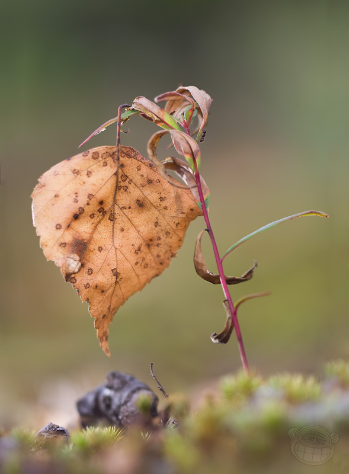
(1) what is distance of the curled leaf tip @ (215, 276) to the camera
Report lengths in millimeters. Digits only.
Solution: 104
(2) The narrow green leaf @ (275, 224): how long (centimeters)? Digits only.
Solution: 2.1
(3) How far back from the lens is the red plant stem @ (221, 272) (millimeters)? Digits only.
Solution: 101
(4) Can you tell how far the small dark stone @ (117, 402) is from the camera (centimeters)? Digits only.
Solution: 12.3
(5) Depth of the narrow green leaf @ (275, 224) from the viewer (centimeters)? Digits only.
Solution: 10.0
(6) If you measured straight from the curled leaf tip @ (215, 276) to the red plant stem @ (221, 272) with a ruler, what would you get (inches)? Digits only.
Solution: 0.1
